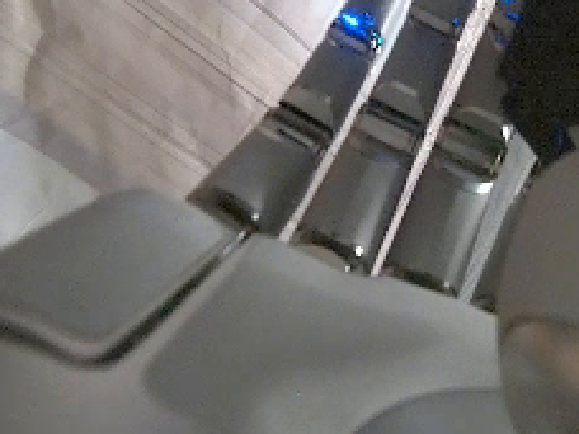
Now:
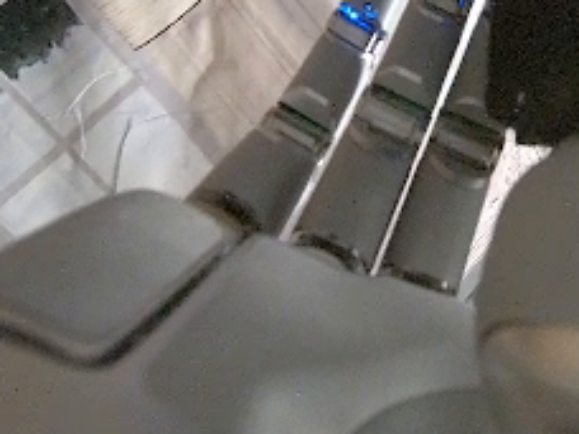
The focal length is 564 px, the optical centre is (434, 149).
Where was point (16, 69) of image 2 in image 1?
out of view
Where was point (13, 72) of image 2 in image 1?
out of view
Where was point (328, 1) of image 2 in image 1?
out of view
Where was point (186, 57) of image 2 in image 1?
out of view
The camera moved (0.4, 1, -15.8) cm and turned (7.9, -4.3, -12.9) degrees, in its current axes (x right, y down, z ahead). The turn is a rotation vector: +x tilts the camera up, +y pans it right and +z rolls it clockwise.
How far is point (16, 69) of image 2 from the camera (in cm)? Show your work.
Same point in image 1: out of view, so can't triangulate
Depth by eye ~ 52.1 cm
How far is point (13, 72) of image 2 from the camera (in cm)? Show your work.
Same point in image 1: out of view, so can't triangulate
Depth by eye ~ 52.0 cm
